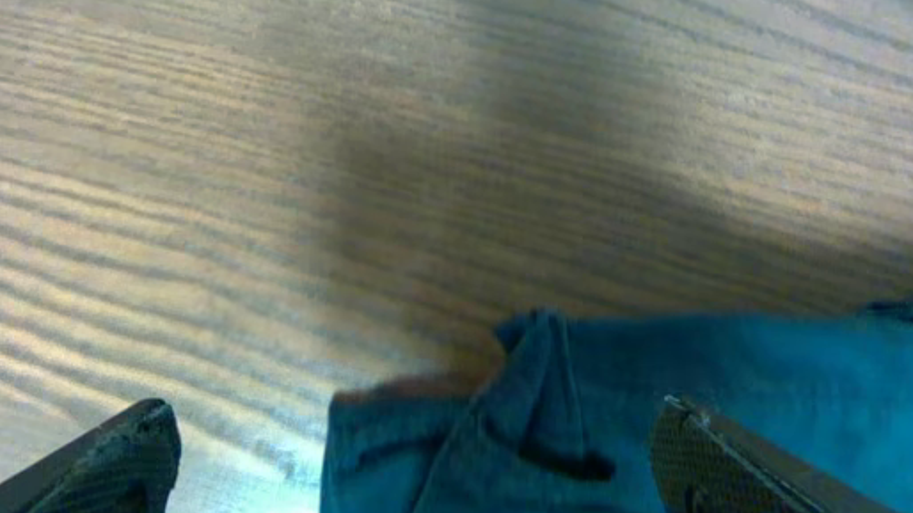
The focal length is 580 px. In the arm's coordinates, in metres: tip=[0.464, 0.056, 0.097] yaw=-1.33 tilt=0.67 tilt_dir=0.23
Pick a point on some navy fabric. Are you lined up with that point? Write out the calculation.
Navy fabric: at (512, 464)
Spot straight below the gripper: (411, 389)
Gap right in the image ≈ 0.033 m
Gap up in the image ≈ -0.022 m
Image right, in the arm's axes = (cos(yaw), sin(yaw)) = (cos(-1.33), sin(-1.33)) = (0.238, -0.971)
Image up, in the arm's axes = (-sin(yaw), cos(yaw)) = (0.971, 0.238)
Move = gap right * image right + gap up * image up = 0.033 * (0.238, -0.971) + (-0.022) * (0.971, 0.238) = (-0.014, -0.037) m
Target = tip + move = (0.464, 0.056) + (-0.014, -0.037) = (0.450, 0.019) m
Distance to move = sqrt((-0.014)^2 + (-0.037)^2) = 0.040 m
Lined up (within 0.02 m)? 0.040 >= 0.02, so no
